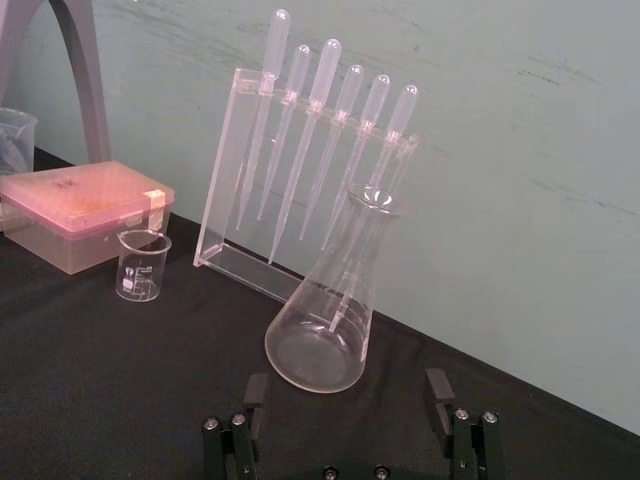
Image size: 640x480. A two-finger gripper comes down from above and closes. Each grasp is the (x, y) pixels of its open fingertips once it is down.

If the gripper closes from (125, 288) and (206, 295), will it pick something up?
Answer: No

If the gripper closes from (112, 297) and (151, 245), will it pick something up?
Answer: Yes

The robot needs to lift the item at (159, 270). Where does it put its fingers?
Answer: [[100, 267], [179, 274]]

